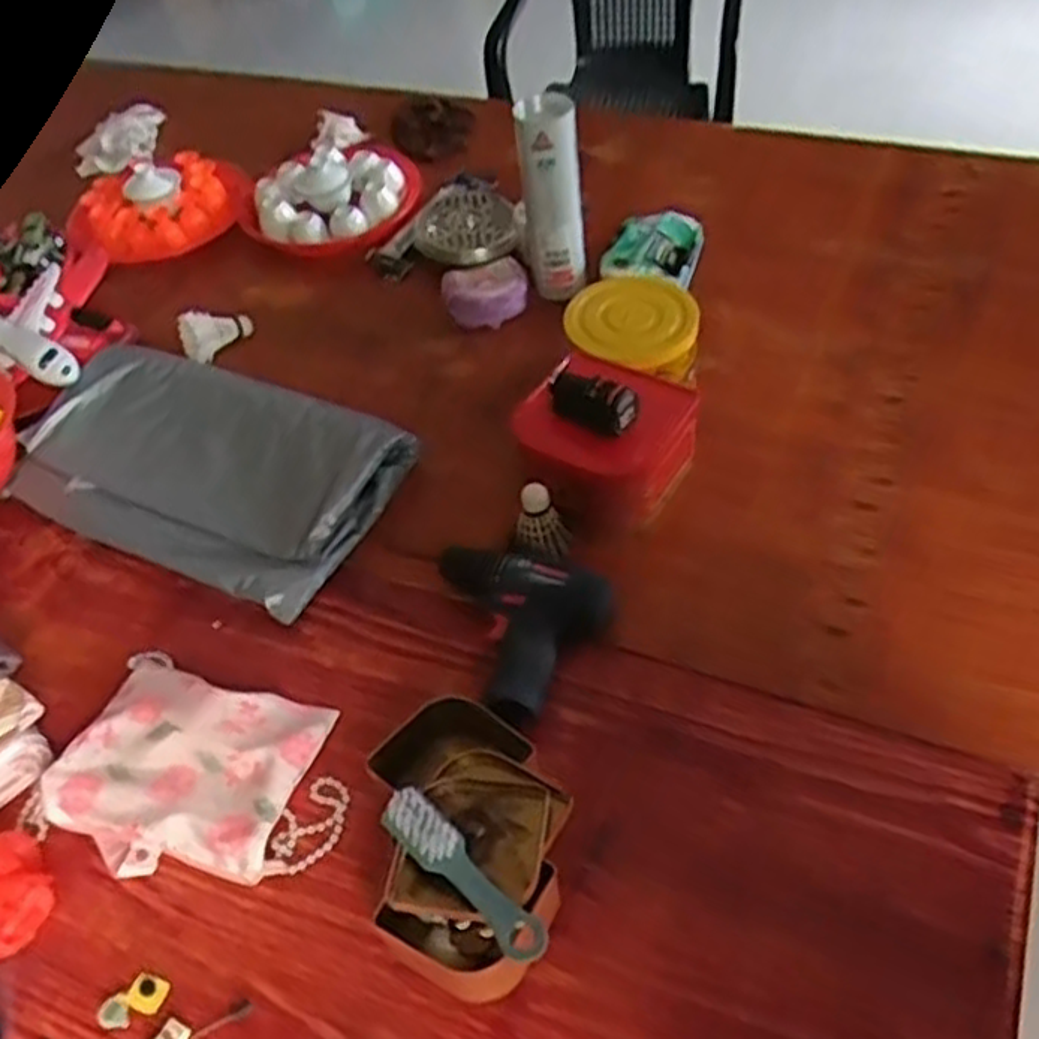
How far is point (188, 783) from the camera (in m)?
0.76
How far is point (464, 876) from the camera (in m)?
0.63
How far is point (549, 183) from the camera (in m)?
1.06
